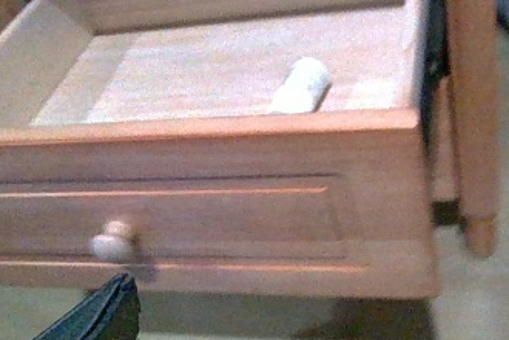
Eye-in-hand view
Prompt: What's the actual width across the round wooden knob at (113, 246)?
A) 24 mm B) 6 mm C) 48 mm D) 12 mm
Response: A

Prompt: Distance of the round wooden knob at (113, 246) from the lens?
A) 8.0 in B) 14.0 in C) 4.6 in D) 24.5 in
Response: B

